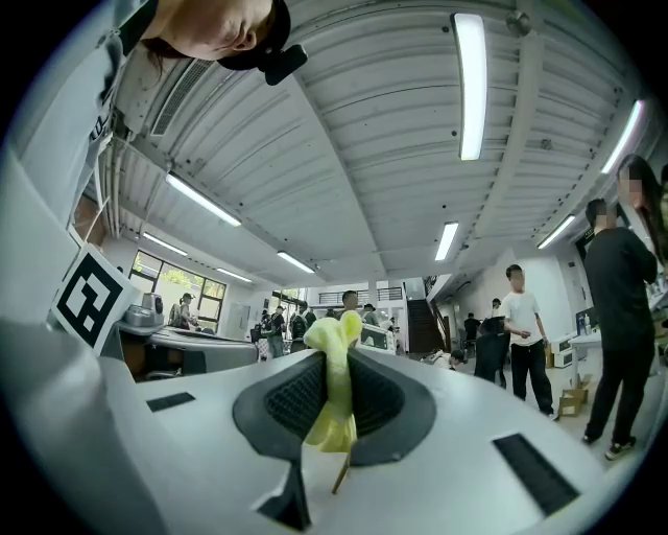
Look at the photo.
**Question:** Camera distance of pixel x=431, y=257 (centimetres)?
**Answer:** About 390.0 centimetres from the camera.

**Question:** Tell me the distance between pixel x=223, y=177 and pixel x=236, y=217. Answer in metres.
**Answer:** I'd say 0.640 metres.

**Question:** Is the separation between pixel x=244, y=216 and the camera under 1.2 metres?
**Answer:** no

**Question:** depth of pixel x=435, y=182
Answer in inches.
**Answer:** Depth: 71.7 inches.

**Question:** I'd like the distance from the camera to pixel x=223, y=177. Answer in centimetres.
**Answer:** Maybe 179.3 centimetres.

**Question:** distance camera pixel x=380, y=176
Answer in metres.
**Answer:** The camera is 1.858 metres from pixel x=380, y=176.

